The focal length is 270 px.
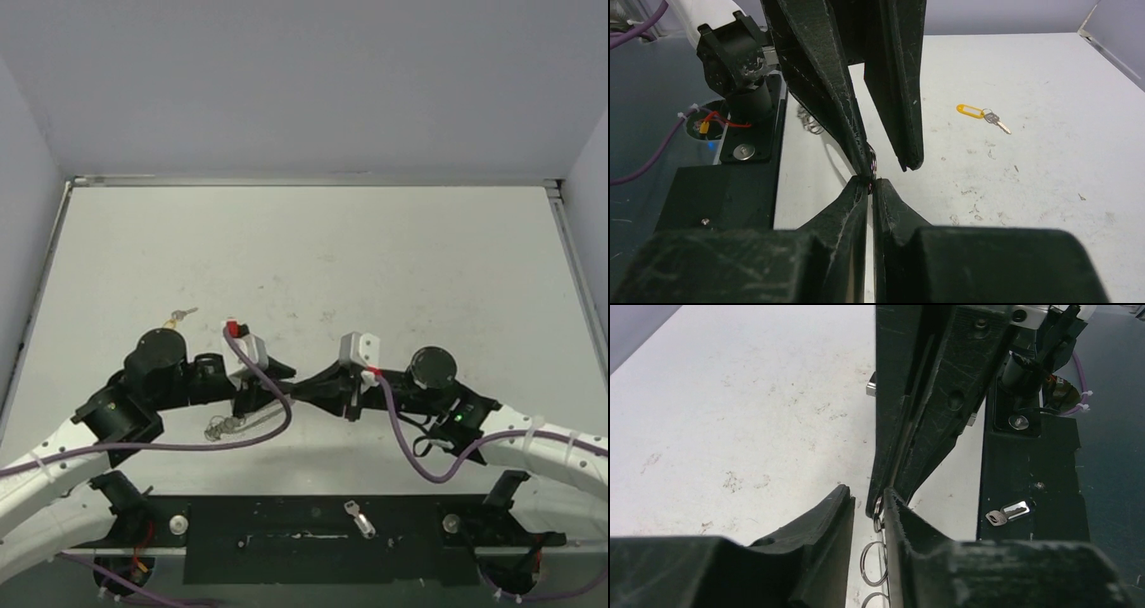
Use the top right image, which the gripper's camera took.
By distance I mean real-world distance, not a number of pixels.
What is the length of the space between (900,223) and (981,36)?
0.69 meters

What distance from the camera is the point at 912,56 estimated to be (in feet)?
0.39

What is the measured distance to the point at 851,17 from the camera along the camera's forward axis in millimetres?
142

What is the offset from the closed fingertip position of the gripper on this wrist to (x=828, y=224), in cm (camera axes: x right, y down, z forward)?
(-1.1, 0.4, -6.6)

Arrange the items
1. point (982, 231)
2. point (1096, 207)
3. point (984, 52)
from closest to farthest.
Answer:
point (982, 231) → point (1096, 207) → point (984, 52)

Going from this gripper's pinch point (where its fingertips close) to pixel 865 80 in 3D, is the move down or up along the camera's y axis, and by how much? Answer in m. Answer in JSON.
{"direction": "up", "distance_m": 0.061}

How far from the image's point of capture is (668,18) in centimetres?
58.5

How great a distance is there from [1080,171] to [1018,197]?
12.2cm

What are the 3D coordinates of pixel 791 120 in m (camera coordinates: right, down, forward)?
(-0.137, -0.051, 0.450)

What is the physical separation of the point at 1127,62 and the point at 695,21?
841 millimetres

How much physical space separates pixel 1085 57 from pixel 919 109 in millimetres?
702

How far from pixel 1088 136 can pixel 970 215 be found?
282 millimetres

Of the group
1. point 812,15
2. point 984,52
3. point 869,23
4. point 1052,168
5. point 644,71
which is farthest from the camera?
point 984,52

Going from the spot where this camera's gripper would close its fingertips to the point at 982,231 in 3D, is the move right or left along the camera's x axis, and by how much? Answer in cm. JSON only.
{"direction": "right", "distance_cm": 1.6}

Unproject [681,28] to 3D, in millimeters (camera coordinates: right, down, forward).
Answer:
(-432, -274, 602)

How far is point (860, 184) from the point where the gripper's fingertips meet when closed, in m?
0.02

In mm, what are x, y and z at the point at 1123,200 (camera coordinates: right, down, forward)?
(349, 70, 380)

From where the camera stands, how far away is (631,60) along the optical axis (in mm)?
532

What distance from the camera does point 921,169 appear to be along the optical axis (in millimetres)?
398

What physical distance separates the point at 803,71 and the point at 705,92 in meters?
0.44

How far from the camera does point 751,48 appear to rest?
1.119 feet

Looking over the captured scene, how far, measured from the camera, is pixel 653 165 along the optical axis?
0.38 meters

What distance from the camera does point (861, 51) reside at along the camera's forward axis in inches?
6.33

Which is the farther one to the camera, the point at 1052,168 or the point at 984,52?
the point at 984,52

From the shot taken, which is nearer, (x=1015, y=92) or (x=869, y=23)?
(x=869, y=23)

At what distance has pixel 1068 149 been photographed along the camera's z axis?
43.7 centimetres

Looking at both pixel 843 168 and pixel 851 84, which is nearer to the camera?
pixel 851 84
